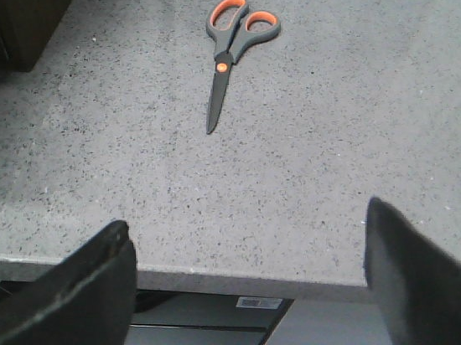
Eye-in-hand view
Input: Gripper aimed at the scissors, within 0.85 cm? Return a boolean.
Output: False
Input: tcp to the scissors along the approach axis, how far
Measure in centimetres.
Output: 34.7 cm
